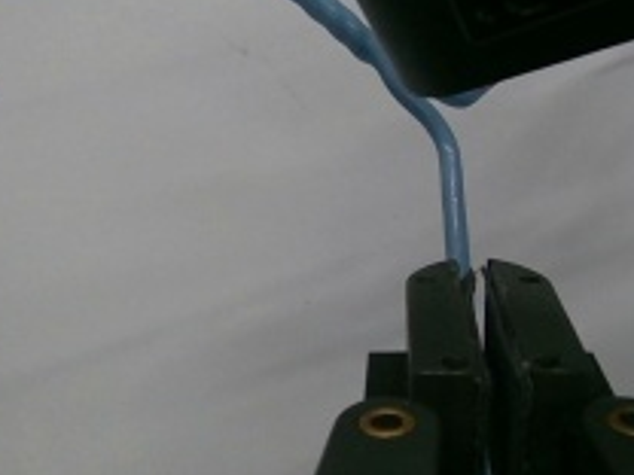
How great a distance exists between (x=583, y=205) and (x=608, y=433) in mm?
146

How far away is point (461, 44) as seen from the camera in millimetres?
83

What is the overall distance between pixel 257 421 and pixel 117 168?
0.343 ft

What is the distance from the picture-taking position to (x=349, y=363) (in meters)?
0.172

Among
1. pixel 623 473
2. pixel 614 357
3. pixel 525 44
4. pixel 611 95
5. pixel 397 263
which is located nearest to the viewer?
pixel 623 473

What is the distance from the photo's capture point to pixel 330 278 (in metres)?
0.190

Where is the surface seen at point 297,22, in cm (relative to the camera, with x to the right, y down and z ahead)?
(-0.7, -8.4, 26.8)

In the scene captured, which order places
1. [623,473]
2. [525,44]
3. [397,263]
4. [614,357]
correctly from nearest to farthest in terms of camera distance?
[623,473]
[525,44]
[614,357]
[397,263]

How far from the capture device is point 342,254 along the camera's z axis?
0.195 meters

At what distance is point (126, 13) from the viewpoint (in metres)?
0.283

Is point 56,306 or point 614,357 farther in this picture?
point 56,306

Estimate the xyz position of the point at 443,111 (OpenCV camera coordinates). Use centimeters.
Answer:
(4.4, -4.3, 22.8)

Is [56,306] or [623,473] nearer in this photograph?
[623,473]

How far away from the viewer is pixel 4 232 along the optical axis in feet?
0.706

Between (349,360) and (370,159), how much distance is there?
0.074 m

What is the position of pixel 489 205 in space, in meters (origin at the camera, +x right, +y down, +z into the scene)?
(0.053, -0.010, 0.200)

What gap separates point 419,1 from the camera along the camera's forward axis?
8.3 centimetres

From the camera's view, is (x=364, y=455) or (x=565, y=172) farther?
(x=565, y=172)

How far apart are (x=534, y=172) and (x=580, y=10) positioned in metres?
0.137

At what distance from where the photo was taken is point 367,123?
8.99 inches

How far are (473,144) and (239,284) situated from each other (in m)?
0.089

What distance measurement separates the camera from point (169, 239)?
0.206m

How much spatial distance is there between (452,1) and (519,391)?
0.047 metres
